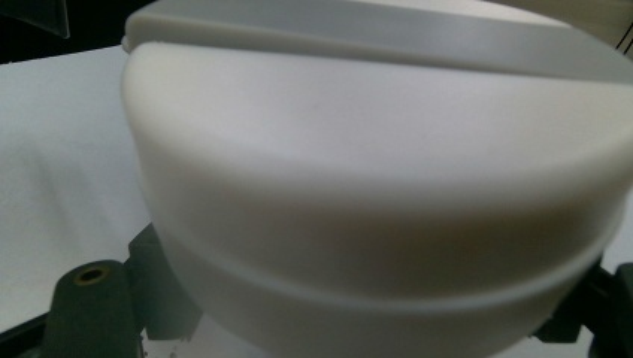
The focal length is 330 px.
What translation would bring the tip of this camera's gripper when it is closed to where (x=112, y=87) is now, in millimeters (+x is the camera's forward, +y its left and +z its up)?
(191, 200, 93)

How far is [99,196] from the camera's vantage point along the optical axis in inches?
7.59

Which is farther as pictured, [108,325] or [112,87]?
[112,87]

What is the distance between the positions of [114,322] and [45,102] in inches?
12.44

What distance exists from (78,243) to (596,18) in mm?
1387

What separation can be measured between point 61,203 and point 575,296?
238 mm

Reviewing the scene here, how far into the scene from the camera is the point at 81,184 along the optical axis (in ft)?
0.66

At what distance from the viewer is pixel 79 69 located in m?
0.33

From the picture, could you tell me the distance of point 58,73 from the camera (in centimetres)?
32.4

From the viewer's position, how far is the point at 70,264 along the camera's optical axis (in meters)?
0.16

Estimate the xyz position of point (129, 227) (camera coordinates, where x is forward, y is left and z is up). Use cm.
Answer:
(17.5, 10.1, -2.6)

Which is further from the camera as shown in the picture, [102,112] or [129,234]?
[102,112]

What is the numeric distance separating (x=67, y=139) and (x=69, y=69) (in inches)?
5.82

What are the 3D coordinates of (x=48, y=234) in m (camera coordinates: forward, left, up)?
(0.170, 0.141, -0.030)

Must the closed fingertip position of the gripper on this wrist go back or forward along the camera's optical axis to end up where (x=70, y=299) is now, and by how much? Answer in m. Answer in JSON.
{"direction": "back", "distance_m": 0.057}

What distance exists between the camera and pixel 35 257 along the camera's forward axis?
16.0 centimetres

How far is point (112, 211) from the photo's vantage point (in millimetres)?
184

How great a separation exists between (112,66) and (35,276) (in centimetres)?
26.4

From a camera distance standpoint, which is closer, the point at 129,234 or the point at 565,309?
the point at 565,309

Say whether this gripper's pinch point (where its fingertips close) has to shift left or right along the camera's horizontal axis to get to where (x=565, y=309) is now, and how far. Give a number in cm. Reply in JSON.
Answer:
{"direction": "right", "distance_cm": 5.1}

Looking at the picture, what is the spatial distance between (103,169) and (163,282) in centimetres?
17.8

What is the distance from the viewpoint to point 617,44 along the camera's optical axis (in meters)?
0.99

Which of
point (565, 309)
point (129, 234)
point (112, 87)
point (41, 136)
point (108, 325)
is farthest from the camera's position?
point (112, 87)

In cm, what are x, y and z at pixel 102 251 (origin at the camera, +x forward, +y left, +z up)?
(16.3, 10.8, -3.7)

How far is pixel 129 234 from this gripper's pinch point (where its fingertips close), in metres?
0.12

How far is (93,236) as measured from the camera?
0.17 meters

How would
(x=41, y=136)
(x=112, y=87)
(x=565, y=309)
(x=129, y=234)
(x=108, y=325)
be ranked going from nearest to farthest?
(x=108, y=325) → (x=565, y=309) → (x=129, y=234) → (x=41, y=136) → (x=112, y=87)
